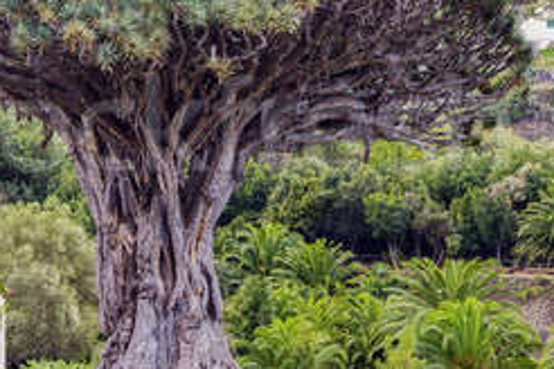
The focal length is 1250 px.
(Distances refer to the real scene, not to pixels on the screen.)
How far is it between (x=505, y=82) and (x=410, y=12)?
458 cm

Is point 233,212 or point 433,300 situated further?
point 233,212

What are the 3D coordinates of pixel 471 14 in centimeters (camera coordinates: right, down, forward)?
(368, -322, 2383)

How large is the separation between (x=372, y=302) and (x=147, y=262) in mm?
15426

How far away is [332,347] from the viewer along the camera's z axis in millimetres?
32541

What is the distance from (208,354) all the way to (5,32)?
6.53 meters

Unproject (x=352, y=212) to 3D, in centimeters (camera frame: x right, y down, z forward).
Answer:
(321, 119, 5392)

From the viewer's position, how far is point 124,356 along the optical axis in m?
21.5

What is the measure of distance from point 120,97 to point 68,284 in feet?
62.8

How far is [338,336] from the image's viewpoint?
34.5 metres

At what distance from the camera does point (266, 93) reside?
22.0 metres

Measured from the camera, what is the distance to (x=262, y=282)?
4235 cm

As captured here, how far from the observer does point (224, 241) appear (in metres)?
50.7

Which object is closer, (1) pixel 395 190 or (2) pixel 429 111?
(2) pixel 429 111

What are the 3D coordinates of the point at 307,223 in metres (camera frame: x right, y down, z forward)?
(1.31, 1.71, 54.77)

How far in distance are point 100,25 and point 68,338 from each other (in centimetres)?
2050

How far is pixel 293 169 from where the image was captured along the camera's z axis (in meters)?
57.2

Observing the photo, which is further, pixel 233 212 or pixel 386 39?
pixel 233 212

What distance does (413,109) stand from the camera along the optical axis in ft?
81.2

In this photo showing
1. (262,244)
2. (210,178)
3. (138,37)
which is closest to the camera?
(138,37)

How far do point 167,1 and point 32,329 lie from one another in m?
20.3

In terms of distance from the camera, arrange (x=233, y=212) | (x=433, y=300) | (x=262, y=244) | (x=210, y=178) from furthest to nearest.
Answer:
(x=233, y=212)
(x=262, y=244)
(x=433, y=300)
(x=210, y=178)

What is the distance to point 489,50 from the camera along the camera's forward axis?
2472 cm
